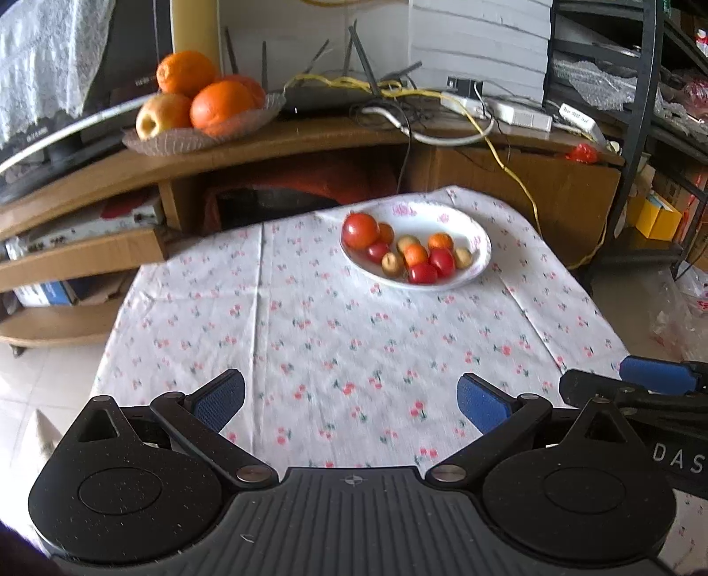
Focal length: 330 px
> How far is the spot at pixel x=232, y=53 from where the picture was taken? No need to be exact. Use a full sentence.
The depth of the spot at pixel x=232, y=53 is 49 cm.
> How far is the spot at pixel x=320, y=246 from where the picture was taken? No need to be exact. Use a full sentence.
The depth of the spot at pixel x=320, y=246 is 43 cm.
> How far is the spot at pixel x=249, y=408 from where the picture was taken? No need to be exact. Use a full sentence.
The depth of the spot at pixel x=249, y=408 is 27 cm.
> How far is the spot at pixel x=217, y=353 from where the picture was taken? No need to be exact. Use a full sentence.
The depth of the spot at pixel x=217, y=353 is 31 cm.
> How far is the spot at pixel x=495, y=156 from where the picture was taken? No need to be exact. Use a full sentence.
The depth of the spot at pixel x=495, y=156 is 44 cm.
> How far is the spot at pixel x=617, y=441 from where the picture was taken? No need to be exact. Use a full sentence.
The depth of the spot at pixel x=617, y=441 is 6 cm.
